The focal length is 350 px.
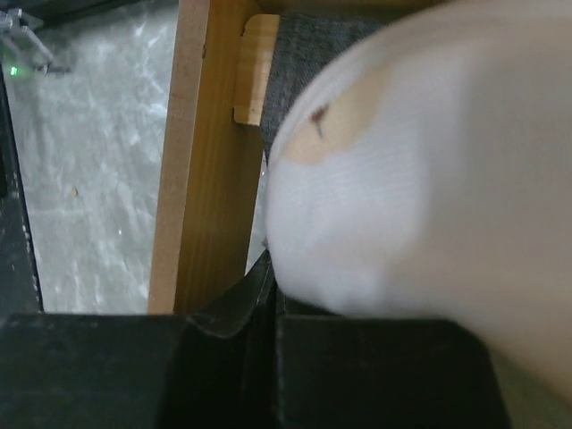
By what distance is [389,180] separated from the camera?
0.06 meters

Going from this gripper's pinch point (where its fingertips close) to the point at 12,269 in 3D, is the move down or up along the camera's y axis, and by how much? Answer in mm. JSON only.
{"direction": "down", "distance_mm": 24}

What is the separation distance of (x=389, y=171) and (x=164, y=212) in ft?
0.21

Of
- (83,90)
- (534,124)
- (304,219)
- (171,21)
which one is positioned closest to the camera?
(534,124)

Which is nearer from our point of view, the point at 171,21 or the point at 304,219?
the point at 304,219

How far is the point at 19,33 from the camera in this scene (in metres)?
0.20

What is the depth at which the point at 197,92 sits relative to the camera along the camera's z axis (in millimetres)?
91

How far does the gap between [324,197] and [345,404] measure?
1.79 inches

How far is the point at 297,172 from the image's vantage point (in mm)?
75

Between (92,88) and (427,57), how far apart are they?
22.9cm

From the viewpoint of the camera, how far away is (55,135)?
23.6 centimetres

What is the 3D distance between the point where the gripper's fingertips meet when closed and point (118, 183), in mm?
136

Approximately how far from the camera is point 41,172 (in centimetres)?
24.3

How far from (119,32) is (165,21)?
3.4 cm

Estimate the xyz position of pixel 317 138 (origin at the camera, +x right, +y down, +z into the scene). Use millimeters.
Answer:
(5, -15, 70)

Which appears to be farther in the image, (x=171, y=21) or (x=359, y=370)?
(x=171, y=21)

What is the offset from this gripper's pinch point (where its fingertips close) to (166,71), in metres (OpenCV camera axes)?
(-0.069, -0.102, 0.056)

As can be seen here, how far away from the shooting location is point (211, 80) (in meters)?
0.10

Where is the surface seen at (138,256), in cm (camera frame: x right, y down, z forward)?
(-10.0, 2.8, 22.6)

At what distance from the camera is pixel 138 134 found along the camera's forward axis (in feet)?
0.71

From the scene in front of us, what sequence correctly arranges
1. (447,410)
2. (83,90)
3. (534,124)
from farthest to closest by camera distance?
(83,90)
(534,124)
(447,410)

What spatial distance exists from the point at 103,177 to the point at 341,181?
0.21 meters

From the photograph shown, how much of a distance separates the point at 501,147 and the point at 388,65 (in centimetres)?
2.4

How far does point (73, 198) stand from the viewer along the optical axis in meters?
0.24

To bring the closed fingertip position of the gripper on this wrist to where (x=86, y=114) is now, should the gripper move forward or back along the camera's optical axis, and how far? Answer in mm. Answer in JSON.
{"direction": "forward", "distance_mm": 77}

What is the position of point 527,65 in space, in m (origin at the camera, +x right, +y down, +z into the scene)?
(0.036, -0.023, 0.054)
